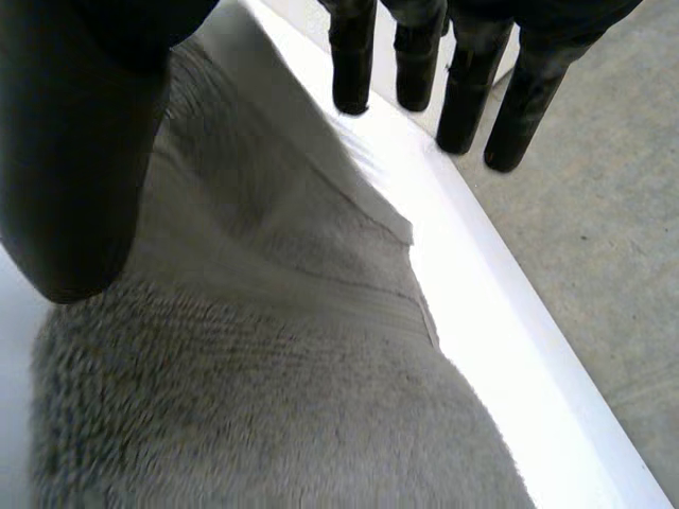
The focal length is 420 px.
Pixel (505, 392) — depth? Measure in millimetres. It's 367 millimetres away.
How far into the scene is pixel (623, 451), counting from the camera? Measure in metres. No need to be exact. Around 0.46 metres.
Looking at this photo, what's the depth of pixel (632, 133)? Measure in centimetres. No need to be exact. Estimated at 60 centimetres.
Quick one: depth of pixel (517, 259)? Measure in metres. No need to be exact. Approximately 0.67 metres.
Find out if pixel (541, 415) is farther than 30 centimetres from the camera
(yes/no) yes
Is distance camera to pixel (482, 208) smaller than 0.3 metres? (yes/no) no
